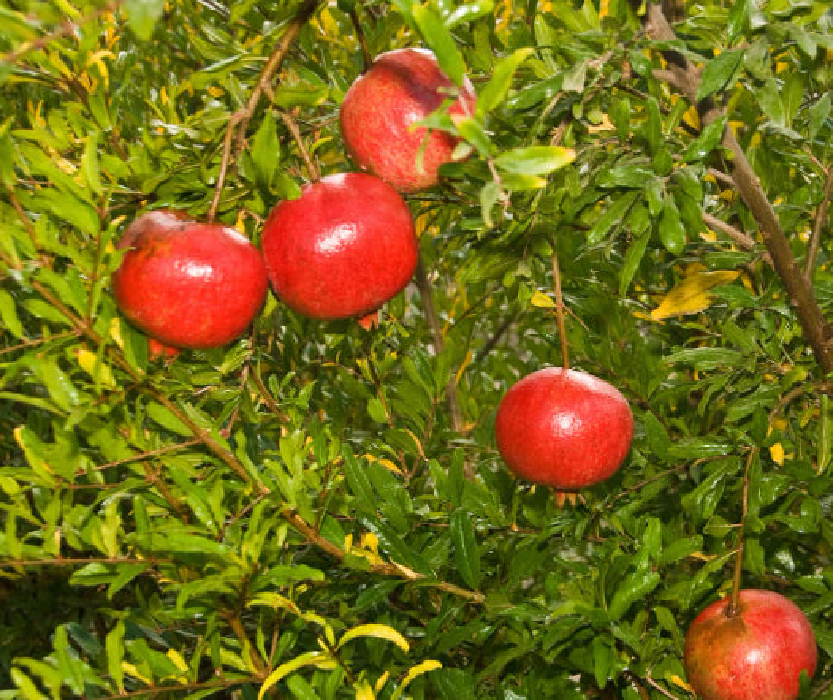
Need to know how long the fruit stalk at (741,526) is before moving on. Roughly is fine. about 114 mm
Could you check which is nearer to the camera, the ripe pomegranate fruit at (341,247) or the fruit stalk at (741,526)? the ripe pomegranate fruit
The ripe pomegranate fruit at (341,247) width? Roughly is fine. about 85 mm
